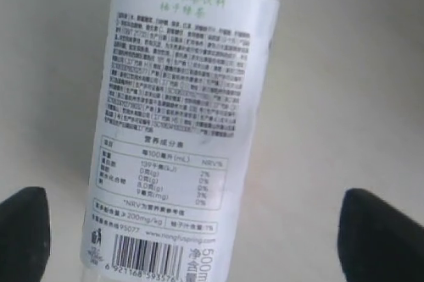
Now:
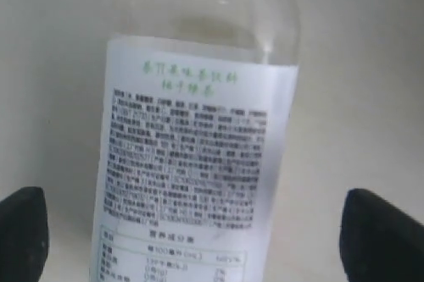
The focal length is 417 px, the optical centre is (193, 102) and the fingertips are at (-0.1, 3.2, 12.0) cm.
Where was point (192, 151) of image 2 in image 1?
[184, 66]
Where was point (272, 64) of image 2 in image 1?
out of view
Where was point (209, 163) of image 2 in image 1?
[198, 76]
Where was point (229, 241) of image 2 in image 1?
[213, 147]
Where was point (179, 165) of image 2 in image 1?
[172, 78]
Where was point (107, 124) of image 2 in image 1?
[110, 45]
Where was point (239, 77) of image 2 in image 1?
[227, 1]
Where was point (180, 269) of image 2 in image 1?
[170, 171]
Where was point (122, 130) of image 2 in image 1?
[124, 48]
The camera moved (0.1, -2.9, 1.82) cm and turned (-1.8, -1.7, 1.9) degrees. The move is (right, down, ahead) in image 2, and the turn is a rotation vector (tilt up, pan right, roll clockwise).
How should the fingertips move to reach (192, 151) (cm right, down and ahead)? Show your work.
Match in image 1: (184, 66)
Lens distortion: small
Corrected for the turn = (184, 66) rotated by (1.8, 1.7, -1.9) degrees = (195, 53)
Disparity in y = 53 - 151 = -98 px
Pixels from centre = 53 - 102 = -49 px
Depth = (focal length * move down - pixels from centre * move ahead) / disparity = (417 * (-2.9) - (-49) * 1.82) / (-98) = (-1209.3 - (-89.18)) / (-98) = -1120.12 / (-98) = 11.4 cm
Right of the camera = (x - centre x) * depth / focal length = (192 - 193) * 11.4 / 417 = 0.0 cm
Down from the camera = (y - centre y) * depth / focal length = (151 - 102) * 11.4 / 417 = 1.3 cm
Offset = (right, down, depth) - fingertips = (0.0, 1.3, 11.4) - (-0.1, 3.2, 12.0) = (0.1, -1.9, -0.6) cm
Between the fingers? no
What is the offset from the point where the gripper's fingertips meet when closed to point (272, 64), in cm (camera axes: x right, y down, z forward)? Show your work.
Match in image 1: out of view, so can't triangulate
Depth by eye: about 11.1 cm
Right of the camera = (x - centre x) * depth / focal length = (272 - 193) * 11.1 / 417 = 2.1 cm
Down from the camera = (y - centre y) * depth / focal length = (64 - 102) * 11.1 / 417 = -1.0 cm
Offset = (right, down, depth) - fingertips = (2.1, -1.0, 11.1) - (-0.1, 3.2, 12.0) = (2.2, -4.2, -0.9) cm
Between the fingers? no
